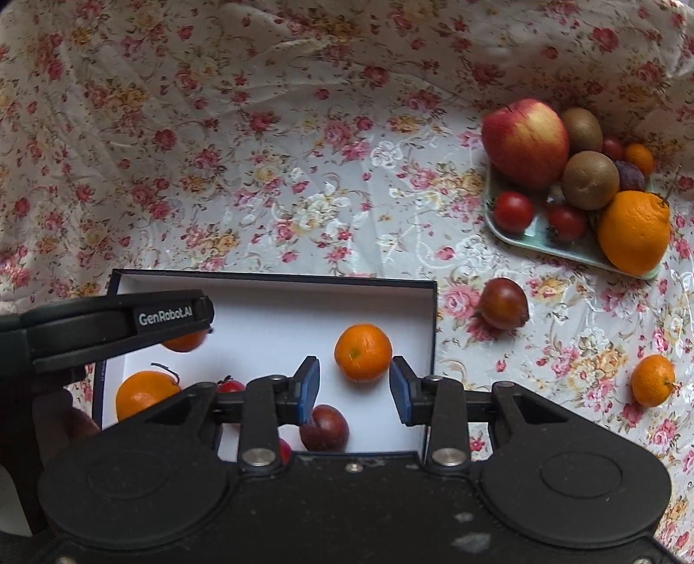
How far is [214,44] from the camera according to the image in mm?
227

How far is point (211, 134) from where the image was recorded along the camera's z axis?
0.293m

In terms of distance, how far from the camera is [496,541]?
0.033 m

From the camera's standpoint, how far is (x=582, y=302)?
0.209 meters

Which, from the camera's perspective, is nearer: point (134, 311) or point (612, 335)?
point (134, 311)

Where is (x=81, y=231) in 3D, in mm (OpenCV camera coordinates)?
(-317, -60, 287)

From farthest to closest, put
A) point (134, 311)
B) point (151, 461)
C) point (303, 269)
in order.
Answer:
point (303, 269), point (134, 311), point (151, 461)

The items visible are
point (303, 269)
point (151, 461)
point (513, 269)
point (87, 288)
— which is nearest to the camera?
point (151, 461)

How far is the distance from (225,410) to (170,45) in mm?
322

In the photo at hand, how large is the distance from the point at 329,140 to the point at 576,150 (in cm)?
23.5

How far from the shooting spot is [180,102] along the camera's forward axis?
0.260m

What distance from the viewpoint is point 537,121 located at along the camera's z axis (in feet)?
0.605

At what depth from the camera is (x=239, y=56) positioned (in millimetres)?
244

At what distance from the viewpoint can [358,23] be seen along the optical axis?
225 millimetres

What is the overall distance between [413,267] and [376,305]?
0.141 feet

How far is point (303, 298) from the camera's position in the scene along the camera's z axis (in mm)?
259

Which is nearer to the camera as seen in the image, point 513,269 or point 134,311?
point 134,311

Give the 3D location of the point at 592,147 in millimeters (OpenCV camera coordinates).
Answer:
(207, -116, 198)

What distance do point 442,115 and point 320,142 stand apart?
0.417 feet

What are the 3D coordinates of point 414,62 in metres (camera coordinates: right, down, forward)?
(0.063, -0.211, 0.255)

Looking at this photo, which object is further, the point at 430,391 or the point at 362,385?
the point at 362,385

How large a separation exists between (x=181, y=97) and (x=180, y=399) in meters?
0.307

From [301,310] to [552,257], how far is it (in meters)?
0.212
